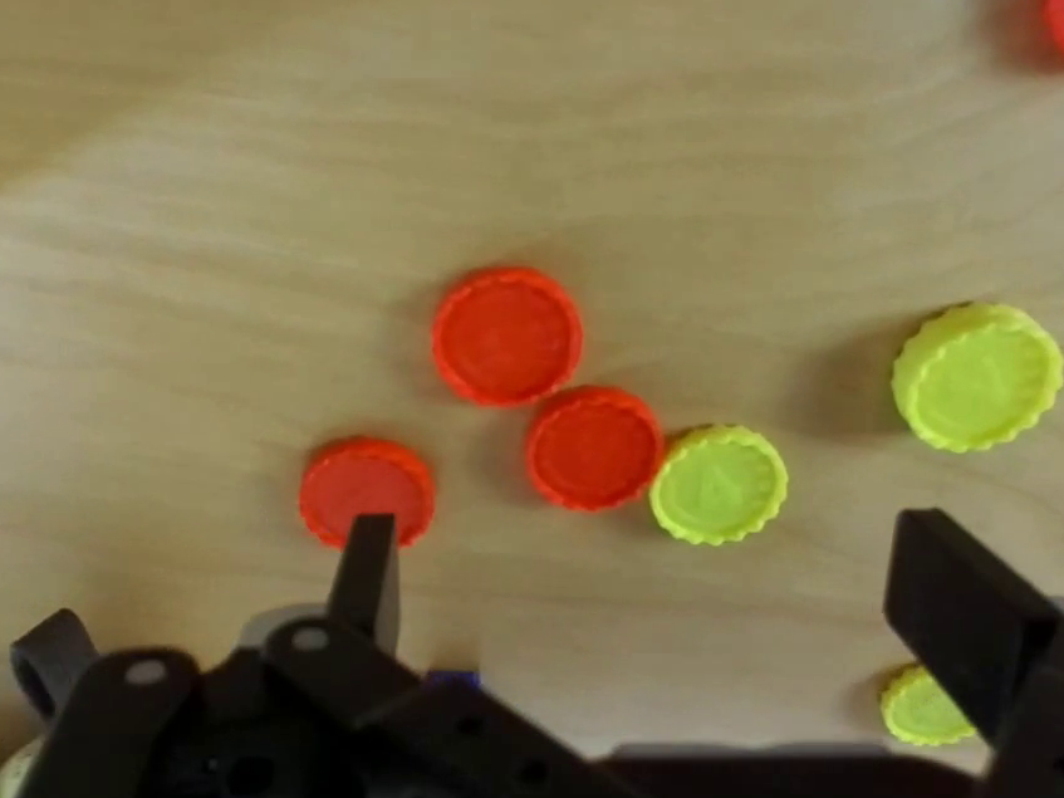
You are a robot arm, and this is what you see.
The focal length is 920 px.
Tell me how wide the red chip at column 594, row 450 is. Use mm. Roughly is fine.
32 mm

Can you tell how far the thicker-looking yellow chip at column 979, row 380 is from the camera, in mm? Roughly is fine.
197 mm

Estimate how far from the lens the red chip at column 594, row 450 is. Use mm. Roughly is fine.
211 mm

